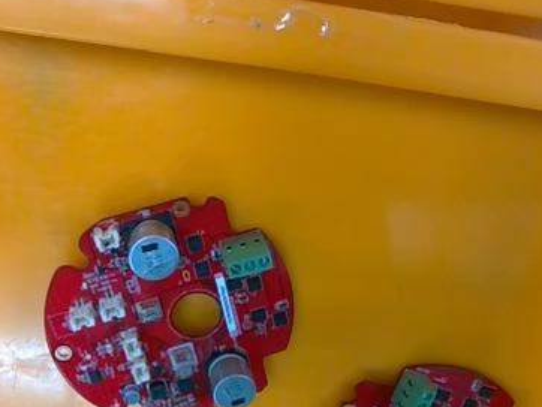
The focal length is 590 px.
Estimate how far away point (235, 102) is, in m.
0.20
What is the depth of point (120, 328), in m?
0.21
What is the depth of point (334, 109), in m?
0.20
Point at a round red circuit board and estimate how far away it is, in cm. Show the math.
Pixel: (113, 337)
Opposite edges: (53, 354), (286, 272)
Span in the image = √((286 − 53)² + (354 − 272)²) = 247 px
Physical span ≈ 9.0 cm
Distance = focal length × physical span ÷ span in the image = 590 × 9.0 ÷ 247 = 21.5 cm
